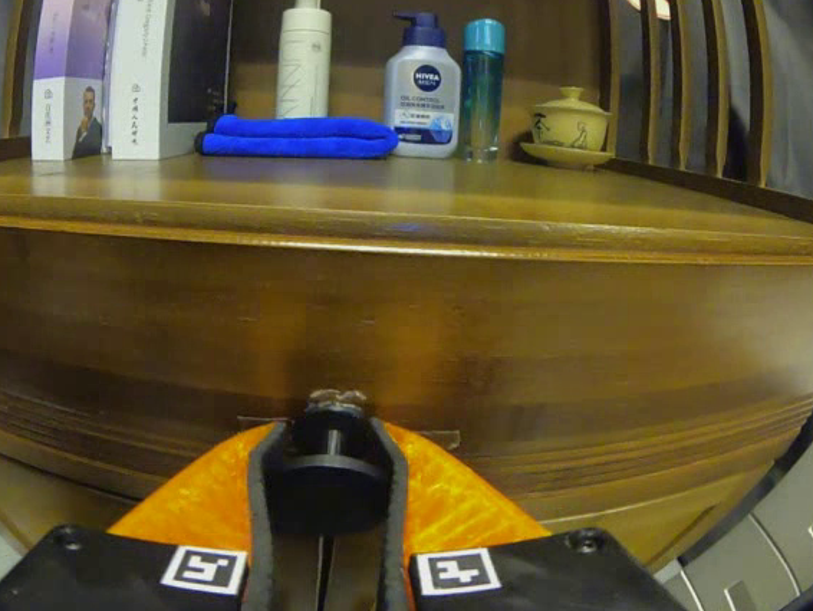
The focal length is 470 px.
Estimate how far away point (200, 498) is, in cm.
9.1
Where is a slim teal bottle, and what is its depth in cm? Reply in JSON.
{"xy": [484, 38], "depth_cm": 34.7}
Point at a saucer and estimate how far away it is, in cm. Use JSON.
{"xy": [562, 155], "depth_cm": 37.2}
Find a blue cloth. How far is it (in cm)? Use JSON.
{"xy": [254, 138], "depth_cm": 30.8}
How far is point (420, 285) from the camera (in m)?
0.128
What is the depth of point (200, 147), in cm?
31.0
